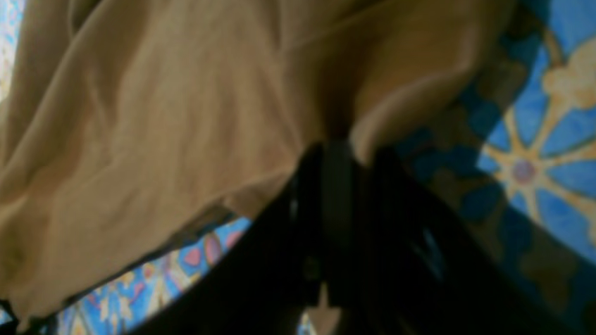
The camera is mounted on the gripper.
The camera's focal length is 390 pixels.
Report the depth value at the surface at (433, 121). 9.6 centimeters
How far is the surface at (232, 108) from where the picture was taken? 14.9 centimeters
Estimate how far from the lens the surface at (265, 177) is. 13.3 centimeters
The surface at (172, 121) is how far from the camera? 17.6 centimeters
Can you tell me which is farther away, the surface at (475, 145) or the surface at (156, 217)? The surface at (156, 217)
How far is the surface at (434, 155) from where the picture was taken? 10.1 centimeters
